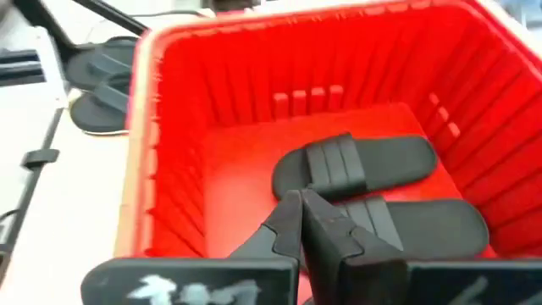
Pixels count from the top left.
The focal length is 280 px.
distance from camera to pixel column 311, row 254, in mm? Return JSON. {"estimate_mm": 84}
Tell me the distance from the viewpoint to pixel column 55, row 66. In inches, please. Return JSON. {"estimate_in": 21.6}
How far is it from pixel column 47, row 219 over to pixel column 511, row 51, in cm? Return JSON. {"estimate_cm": 67.1}
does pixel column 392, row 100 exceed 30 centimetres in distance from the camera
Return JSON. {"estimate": true}
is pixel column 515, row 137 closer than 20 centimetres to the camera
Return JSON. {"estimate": false}
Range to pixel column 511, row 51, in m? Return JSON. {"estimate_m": 0.309}
